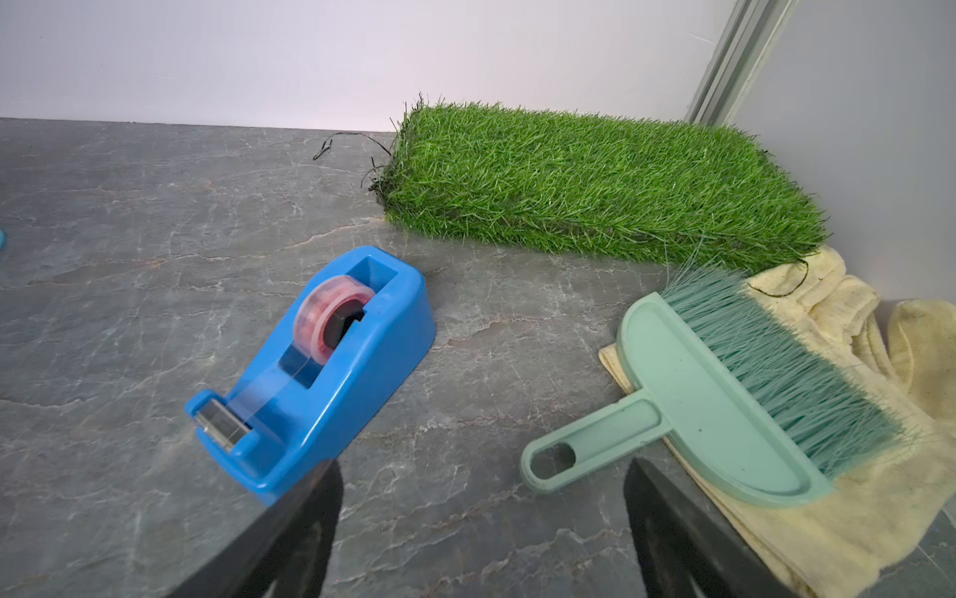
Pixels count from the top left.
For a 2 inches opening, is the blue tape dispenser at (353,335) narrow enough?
no
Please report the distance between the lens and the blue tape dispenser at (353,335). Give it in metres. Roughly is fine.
approximately 0.16 metres
